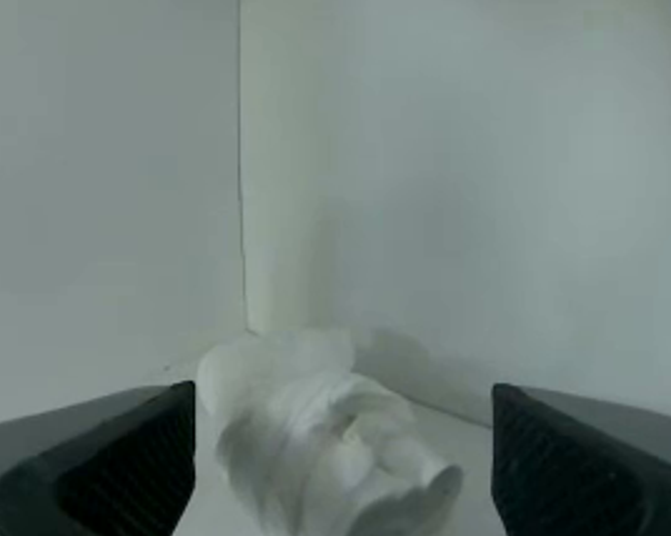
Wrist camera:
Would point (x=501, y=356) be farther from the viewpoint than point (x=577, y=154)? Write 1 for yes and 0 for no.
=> 1
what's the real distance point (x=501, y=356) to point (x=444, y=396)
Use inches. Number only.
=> 1.5
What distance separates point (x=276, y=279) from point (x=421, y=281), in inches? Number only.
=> 3.5
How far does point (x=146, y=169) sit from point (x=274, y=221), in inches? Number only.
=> 2.9
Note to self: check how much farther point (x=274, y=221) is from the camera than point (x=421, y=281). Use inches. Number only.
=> 1.5
